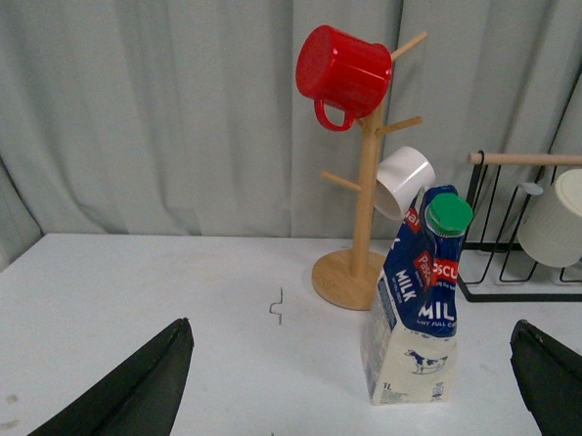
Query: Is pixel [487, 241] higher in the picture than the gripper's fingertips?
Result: Yes.
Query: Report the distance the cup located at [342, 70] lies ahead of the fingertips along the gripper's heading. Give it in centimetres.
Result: 30.1 cm ahead.
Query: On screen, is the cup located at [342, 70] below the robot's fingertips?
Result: No.
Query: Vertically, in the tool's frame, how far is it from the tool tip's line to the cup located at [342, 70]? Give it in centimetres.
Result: Jog 2.7 cm up.
